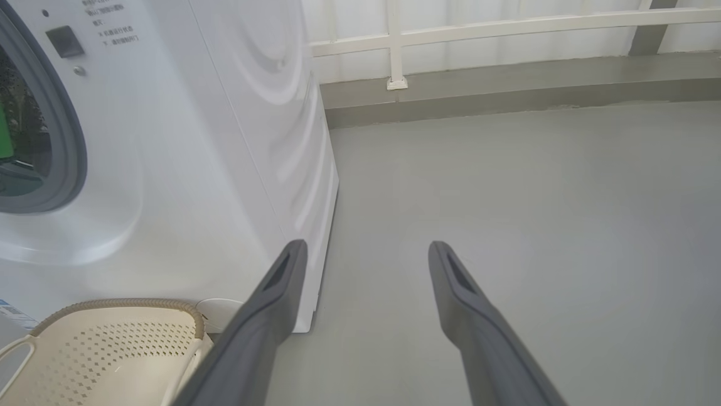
- Estimate the true distance between the point at 385,360 and the white railing seen at 522,24. In cm, please.
- 112.6 centimeters
- What distance is the white railing seen at 522,24 from the camera at, in cm?
- 103.9 centimeters
- Roughly how far is the point at 314,12 from the point at 459,18 in the actual scene, in cm?
- 48.3 centimeters
- Tell me how far it is between the point at 354,151 and the point at 287,151. In cm, please.
- 56.7 centimeters
- Measure the straight-line distance from the point at 476,34 to the point at 568,36. In cm, please.
- 36.4 centimeters
- The point at 354,151 is how far from the camera, in cm?
- 101.6 centimeters
- The point at 385,360 and the point at 568,36: which of them is farther from the lens?
- The point at 568,36
